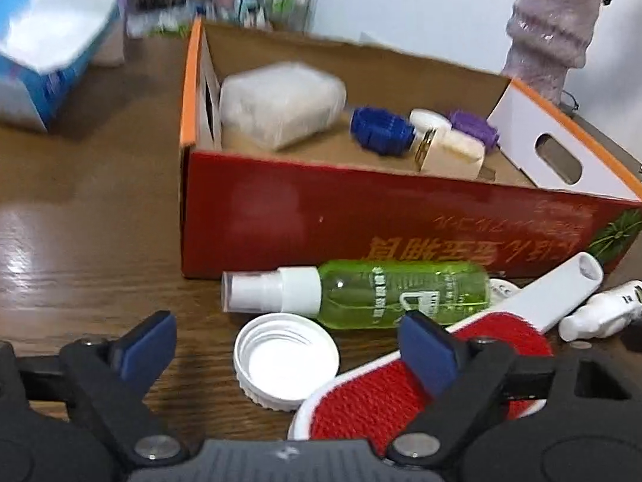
The red cardboard box located at (549, 196) stays where it is. Does the green bottle need to be moved left or right to reach it?
right
Which vertical direction in the image is the red cardboard box located at (549, 196) from the green bottle? Answer up or down.
up
Considering the gripper fingers open to 48mm, is the green bottle too wide to fit between them?
no
